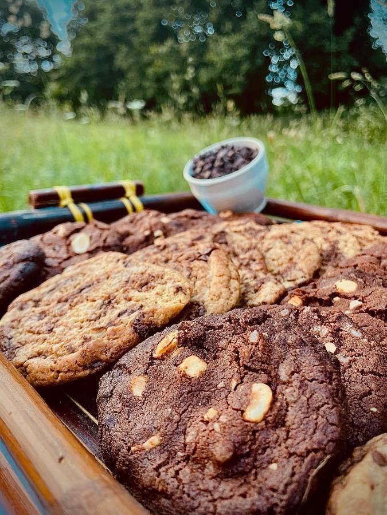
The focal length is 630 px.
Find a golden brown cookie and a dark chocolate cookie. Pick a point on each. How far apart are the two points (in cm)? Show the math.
Golden brown cookie: at (333, 238), depth ≈ 45.7 cm
Dark chocolate cookie: at (157, 226), depth ≈ 49.1 cm
Offset across the image ≈ 13.1 cm
Depth offset = 49.1 − 45.7 = 3.4 cm
Distance = √(offset across the image² + depth offset²) = √(13.1² + 3.4²) = 13.5 cm
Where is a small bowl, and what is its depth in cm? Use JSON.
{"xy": [233, 183], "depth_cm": 55.4}
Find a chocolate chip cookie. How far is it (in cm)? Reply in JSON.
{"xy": [238, 256], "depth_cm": 43.6}
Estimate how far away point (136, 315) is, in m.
0.37
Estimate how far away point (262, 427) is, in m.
0.29
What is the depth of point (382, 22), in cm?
58.8
